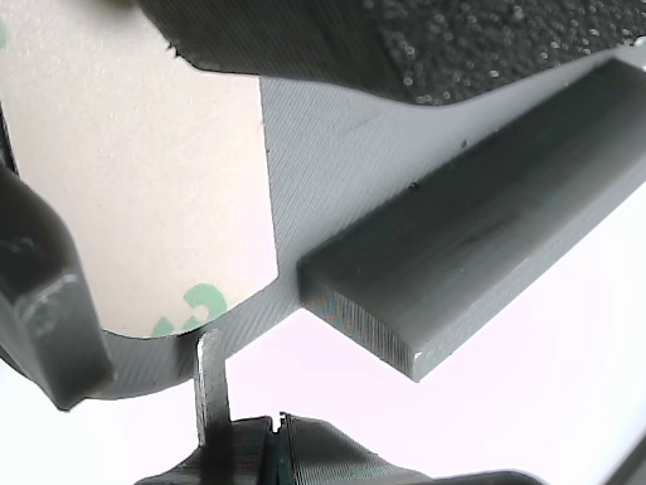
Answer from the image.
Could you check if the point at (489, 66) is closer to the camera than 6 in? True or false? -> true
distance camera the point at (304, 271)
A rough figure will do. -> 12 cm or so.
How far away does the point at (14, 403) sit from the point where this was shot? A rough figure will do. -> Approximately 16 cm.
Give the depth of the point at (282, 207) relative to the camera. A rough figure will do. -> 11 cm.
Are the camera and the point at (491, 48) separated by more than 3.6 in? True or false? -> false
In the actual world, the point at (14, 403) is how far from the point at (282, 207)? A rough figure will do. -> The distance is about 9 cm.
